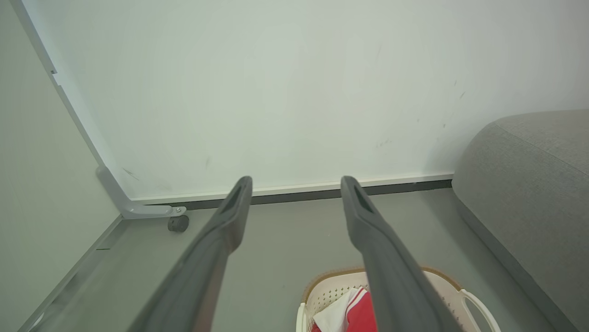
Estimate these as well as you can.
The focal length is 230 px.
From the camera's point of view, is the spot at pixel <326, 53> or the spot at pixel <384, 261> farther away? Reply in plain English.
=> In terms of distance to the camera, between the spot at pixel <384, 261> and the spot at pixel <326, 53> the larger belongs to the spot at pixel <326, 53>.
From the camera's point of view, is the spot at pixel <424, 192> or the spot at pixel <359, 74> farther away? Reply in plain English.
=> In terms of distance to the camera, between the spot at pixel <359, 74> and the spot at pixel <424, 192> the larger belongs to the spot at pixel <424, 192>.
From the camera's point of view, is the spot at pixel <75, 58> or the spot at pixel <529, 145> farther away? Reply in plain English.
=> In terms of distance to the camera, between the spot at pixel <529, 145> and the spot at pixel <75, 58> the larger belongs to the spot at pixel <75, 58>.
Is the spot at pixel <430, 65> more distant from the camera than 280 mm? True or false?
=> true
